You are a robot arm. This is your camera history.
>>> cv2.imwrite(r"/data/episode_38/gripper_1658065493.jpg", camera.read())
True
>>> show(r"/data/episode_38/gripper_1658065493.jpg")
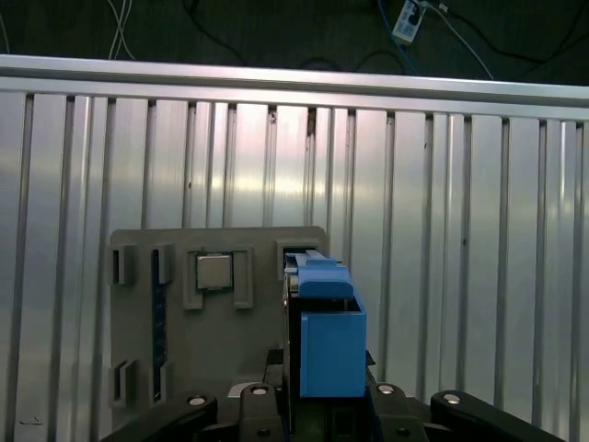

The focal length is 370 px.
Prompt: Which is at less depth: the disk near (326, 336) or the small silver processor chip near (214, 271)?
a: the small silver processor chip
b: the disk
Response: b

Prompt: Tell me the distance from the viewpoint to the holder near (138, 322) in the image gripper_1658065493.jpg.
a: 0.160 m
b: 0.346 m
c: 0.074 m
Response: b

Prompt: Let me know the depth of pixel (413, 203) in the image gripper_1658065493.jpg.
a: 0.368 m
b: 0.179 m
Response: a

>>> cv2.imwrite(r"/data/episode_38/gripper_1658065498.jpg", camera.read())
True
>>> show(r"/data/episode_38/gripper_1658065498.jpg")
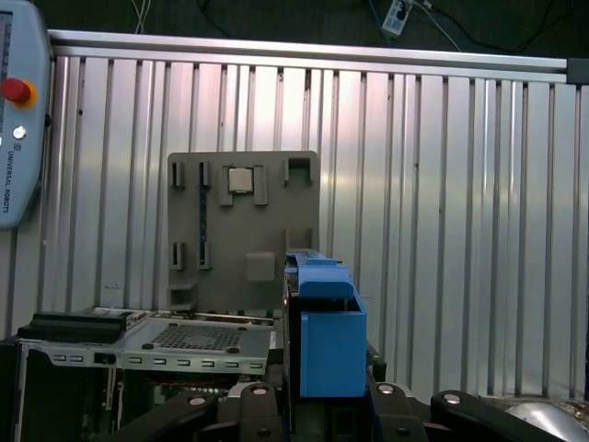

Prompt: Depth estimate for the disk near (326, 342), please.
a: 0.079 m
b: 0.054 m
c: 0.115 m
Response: c

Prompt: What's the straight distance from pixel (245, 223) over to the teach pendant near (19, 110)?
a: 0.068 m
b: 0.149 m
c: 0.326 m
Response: c

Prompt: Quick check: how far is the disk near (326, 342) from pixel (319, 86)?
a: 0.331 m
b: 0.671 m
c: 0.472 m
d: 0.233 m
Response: c

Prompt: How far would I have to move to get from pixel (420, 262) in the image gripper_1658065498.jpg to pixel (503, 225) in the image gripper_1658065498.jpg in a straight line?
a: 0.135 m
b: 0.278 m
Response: a

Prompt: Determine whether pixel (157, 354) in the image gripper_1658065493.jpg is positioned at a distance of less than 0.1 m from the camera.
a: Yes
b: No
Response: b

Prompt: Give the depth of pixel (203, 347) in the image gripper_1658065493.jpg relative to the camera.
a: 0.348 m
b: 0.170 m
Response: a

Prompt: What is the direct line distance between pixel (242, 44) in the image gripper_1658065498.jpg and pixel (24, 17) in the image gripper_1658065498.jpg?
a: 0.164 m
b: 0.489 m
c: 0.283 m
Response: c

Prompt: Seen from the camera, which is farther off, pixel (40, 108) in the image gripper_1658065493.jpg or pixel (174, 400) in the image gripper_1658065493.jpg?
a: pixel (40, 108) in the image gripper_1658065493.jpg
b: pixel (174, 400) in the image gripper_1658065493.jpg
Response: a

